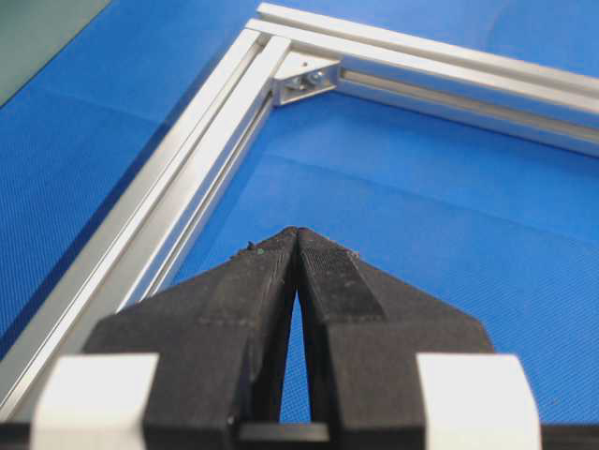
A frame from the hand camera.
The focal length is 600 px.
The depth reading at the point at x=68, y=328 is 214 millimeters.
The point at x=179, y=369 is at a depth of 68 millimeters.
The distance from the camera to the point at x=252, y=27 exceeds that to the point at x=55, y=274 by 77 millimeters.
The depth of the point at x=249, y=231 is 285 millimeters.
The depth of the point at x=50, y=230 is 282 millimeters.
